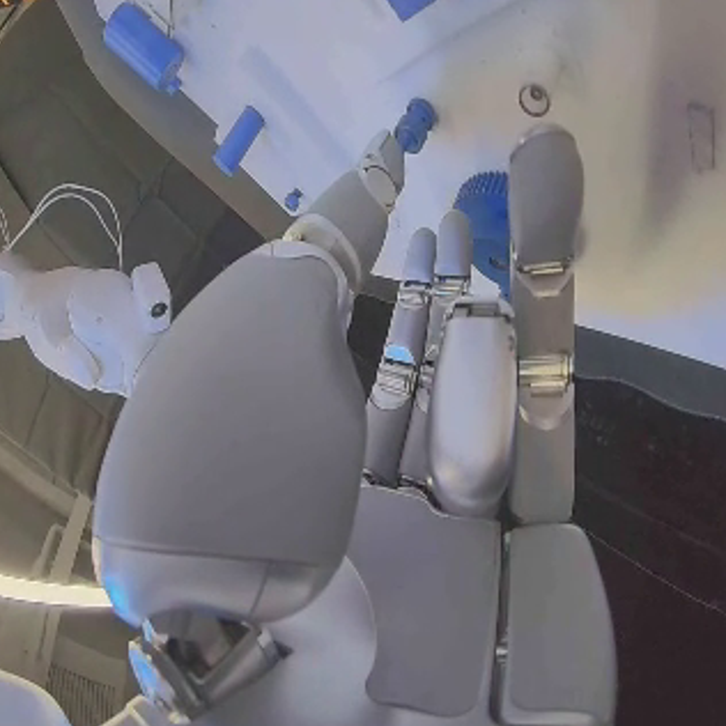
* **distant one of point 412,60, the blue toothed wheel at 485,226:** the blue toothed wheel at 485,226
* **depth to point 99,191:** 89.0 cm
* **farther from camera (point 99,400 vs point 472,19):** point 99,400
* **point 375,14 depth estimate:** 8.0 cm
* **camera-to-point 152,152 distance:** 98.6 cm
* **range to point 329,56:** 10.8 cm
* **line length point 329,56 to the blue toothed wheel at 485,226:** 9.1 cm
